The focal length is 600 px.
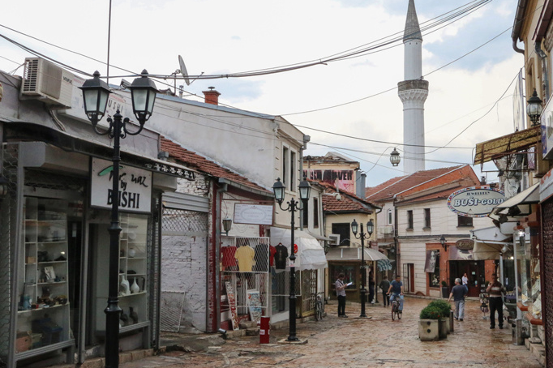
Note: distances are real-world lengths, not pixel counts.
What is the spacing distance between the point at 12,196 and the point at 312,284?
17393mm

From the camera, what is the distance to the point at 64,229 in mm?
10660

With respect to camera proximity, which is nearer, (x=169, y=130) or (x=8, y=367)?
(x=8, y=367)

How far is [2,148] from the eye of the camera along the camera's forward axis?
926 cm

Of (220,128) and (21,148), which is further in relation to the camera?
(220,128)

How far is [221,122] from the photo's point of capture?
21.8m

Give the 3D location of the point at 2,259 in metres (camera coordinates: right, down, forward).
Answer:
(-4.15, 1.15, 9.07)

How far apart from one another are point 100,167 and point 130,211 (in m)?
1.41

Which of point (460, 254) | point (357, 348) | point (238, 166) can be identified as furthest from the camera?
point (460, 254)

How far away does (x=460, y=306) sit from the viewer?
22.9 meters

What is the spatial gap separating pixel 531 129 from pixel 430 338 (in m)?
6.89

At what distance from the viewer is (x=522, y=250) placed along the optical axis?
16617 millimetres

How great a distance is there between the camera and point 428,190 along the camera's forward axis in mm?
44234

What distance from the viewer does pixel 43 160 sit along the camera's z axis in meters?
9.13

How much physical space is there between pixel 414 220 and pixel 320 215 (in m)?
16.5

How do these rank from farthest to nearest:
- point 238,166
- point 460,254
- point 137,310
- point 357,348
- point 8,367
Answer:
1. point 460,254
2. point 238,166
3. point 357,348
4. point 137,310
5. point 8,367

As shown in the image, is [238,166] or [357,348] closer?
[357,348]

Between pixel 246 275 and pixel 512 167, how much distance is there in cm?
913

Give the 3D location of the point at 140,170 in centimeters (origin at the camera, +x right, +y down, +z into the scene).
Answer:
(-268, -26, 1182)

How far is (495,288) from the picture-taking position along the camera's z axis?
64.9 ft

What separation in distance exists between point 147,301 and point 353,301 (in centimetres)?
2648

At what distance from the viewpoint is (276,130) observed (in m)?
21.6

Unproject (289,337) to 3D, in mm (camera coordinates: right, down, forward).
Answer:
(372, 4268, 16559)
